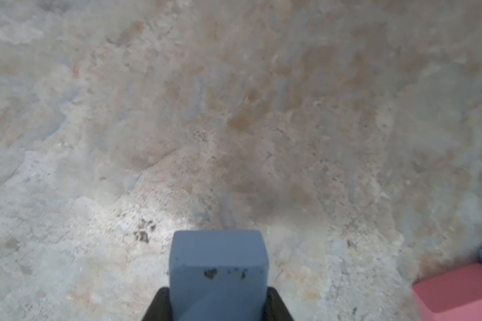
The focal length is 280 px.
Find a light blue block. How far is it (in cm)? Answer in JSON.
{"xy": [219, 261], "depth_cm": 7.7}
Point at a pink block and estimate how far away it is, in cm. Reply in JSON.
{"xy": [464, 300], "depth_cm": 10.8}
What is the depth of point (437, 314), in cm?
10.9
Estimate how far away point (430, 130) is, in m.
0.10
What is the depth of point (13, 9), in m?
0.10
